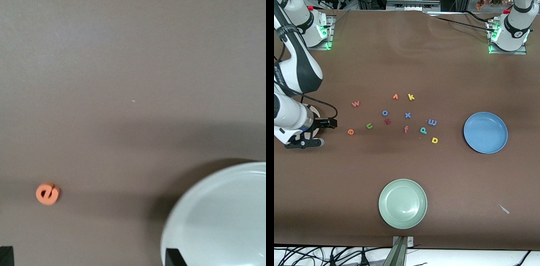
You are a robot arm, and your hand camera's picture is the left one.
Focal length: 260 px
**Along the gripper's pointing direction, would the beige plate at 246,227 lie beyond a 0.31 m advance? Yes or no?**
no

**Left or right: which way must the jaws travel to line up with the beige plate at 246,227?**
right

